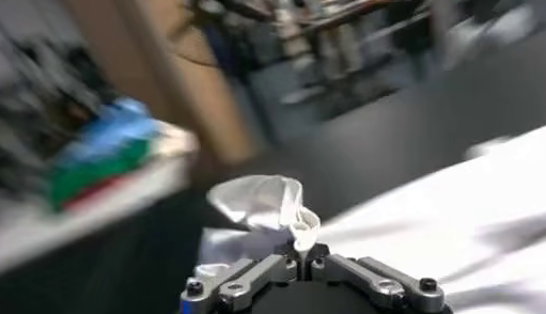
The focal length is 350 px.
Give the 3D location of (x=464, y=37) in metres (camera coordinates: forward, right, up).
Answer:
(2.519, 1.402, 0.871)

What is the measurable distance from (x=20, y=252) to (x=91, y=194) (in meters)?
0.161

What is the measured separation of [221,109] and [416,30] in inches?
109.30

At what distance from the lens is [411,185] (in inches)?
14.38

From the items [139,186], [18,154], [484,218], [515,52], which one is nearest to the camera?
[484,218]

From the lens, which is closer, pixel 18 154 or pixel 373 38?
pixel 18 154

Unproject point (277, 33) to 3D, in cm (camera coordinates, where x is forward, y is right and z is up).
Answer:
(587.2, 7.8, 204.1)

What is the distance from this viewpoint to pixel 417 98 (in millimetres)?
549

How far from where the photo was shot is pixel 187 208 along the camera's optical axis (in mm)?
540

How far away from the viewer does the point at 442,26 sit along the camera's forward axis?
5.228ft

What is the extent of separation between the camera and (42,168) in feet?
7.685

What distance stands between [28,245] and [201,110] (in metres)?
0.525

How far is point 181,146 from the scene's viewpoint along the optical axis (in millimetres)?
848

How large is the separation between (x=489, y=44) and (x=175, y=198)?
268.7cm

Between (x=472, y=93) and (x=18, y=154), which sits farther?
(x=18, y=154)

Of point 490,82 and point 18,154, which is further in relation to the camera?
point 18,154

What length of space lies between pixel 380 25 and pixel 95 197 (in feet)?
13.380

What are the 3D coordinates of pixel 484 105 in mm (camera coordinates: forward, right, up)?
(451, 280, 68)

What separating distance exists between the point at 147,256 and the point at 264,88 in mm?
4326

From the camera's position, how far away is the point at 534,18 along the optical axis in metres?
2.456

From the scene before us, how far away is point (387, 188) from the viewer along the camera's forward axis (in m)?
0.382

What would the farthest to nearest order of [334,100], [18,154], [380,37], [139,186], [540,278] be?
[380,37]
[334,100]
[18,154]
[139,186]
[540,278]

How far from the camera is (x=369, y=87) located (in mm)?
3137
